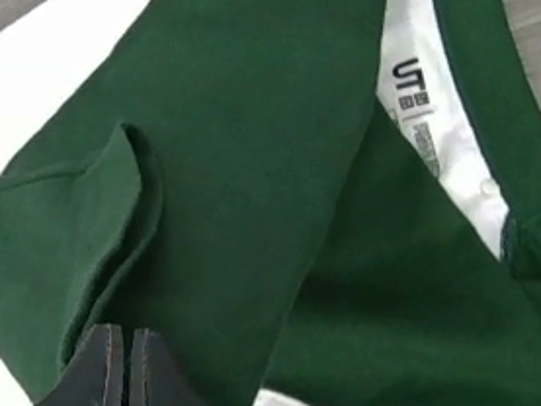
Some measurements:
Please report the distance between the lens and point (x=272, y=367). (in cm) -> That's 30.1 cm.
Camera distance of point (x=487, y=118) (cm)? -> Roughly 29.9 cm from the viewpoint.
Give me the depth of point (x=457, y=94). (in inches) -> 12.0 in or so.
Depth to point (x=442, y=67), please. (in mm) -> Looks like 309 mm.
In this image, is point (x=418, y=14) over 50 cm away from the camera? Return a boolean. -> false
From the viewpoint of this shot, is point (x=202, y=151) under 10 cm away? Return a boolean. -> false
